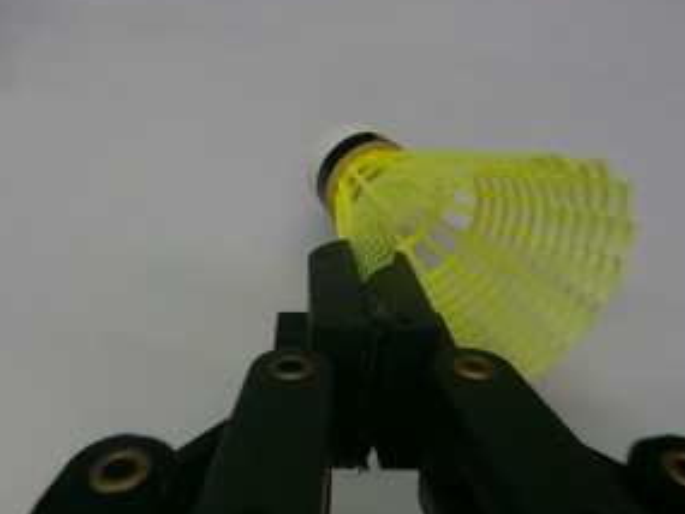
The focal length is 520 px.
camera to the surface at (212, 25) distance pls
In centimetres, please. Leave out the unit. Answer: 24.1
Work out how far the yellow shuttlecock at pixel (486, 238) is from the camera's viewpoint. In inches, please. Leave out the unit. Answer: 6.0
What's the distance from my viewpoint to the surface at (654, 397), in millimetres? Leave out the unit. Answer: 139
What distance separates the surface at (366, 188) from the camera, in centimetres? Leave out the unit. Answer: 12.0
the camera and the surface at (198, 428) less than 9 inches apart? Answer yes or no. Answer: Yes
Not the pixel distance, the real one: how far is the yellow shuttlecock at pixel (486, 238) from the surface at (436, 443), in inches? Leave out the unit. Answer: 3.5
